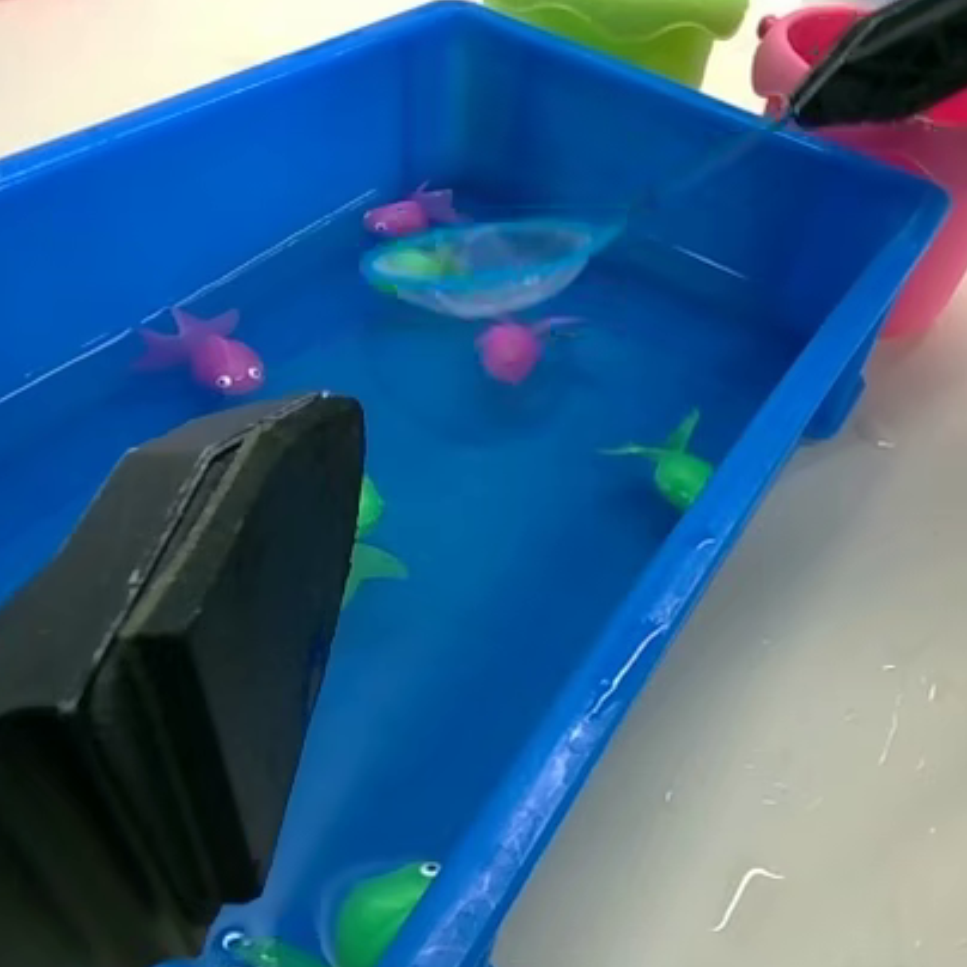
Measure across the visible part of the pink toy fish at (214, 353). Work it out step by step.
Real span ≈ 2.9 cm
Edge pixels: (147, 350), (257, 355)
Apparent span = sqrt((257 - 147)^2 + (355 - 350)^2) = 110 px
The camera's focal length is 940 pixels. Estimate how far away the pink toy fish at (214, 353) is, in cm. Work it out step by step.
Depth = focal length * real span / apparent span = 940 * 2.9 / 110 = 24.8 cm
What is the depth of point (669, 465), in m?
0.265
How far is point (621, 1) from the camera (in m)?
0.320
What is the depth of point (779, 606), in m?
0.254
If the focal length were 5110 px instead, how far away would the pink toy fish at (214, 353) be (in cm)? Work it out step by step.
Depth = focal length * real span / apparent span = 5110 * 2.9 / 110 = 134.7 cm
